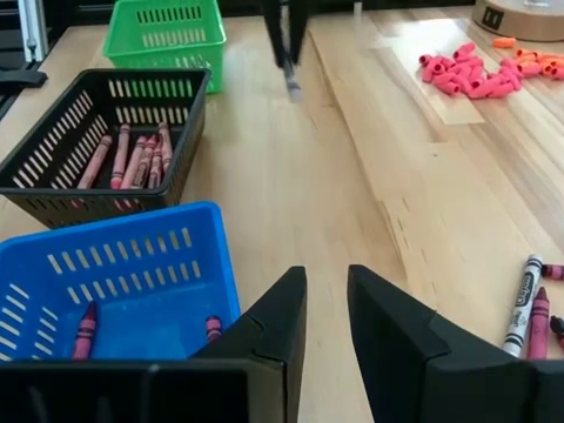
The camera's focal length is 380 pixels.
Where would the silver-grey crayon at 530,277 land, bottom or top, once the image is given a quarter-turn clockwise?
bottom

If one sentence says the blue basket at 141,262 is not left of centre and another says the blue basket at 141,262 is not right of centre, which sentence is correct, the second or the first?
the second

